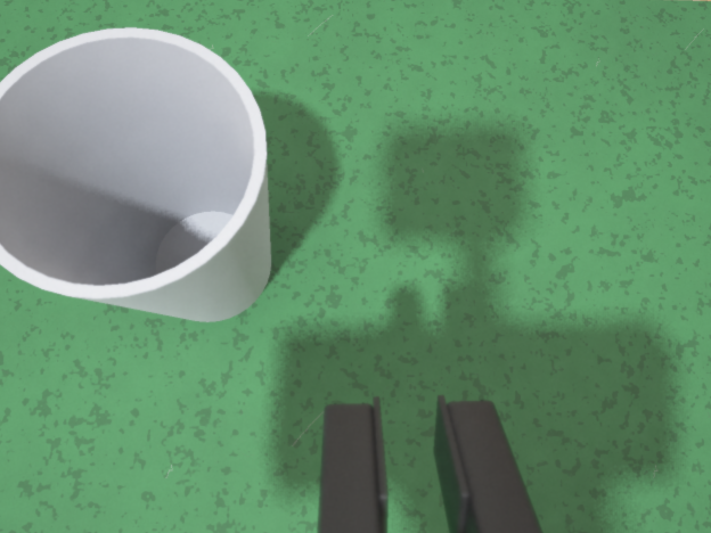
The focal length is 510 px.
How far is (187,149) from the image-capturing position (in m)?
0.19

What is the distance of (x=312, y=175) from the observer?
24.0 centimetres

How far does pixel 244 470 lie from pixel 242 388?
32mm

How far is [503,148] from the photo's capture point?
0.25 meters

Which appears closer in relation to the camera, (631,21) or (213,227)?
(213,227)

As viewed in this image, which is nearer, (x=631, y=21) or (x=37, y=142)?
(x=37, y=142)

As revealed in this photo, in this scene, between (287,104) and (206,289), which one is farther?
(287,104)

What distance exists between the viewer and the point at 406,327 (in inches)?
8.75

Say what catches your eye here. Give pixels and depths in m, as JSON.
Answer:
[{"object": "cup", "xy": [132, 175], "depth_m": 0.187}]

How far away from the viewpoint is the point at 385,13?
0.27 m

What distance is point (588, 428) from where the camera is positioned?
0.21 metres

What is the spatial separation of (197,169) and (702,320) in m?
0.23

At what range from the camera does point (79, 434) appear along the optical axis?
206mm

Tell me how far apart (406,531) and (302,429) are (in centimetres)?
5.7

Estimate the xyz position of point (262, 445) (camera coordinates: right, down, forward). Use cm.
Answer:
(-3.8, 7.3, 20.7)

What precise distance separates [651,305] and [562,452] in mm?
79

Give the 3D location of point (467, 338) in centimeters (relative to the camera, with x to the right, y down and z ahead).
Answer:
(4.9, 3.2, 22.2)

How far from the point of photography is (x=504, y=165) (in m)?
0.24
